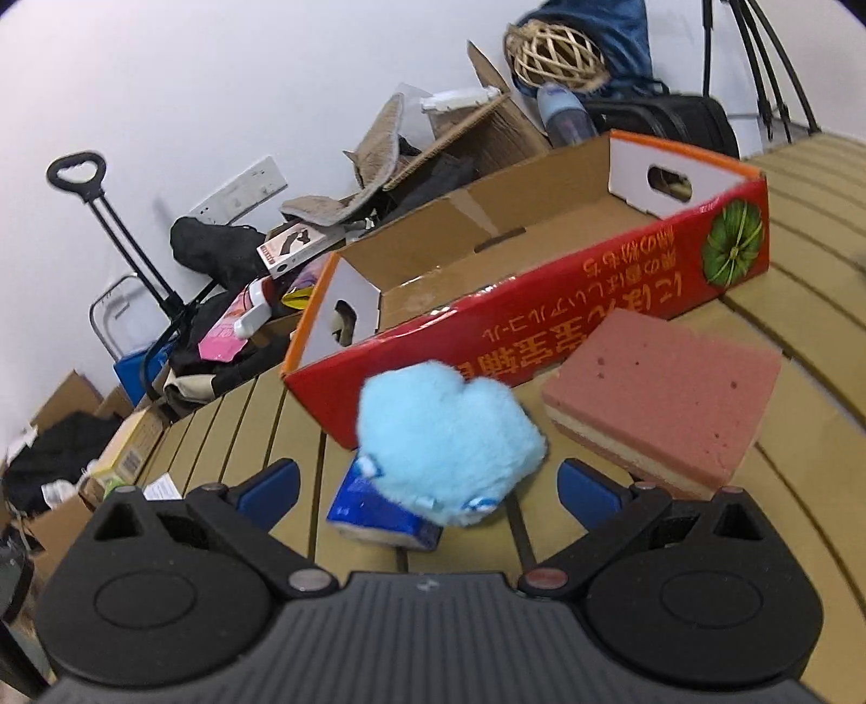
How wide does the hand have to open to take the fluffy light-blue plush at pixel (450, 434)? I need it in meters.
Close to 0.082 m.
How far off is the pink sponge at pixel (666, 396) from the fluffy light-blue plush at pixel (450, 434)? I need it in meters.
It's about 0.094 m.
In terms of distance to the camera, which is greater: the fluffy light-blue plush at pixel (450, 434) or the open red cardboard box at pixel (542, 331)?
Looks like the open red cardboard box.
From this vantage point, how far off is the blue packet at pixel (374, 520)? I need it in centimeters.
Roughly 18.1 cm.
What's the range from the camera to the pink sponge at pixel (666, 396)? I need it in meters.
I'd say 0.150 m.
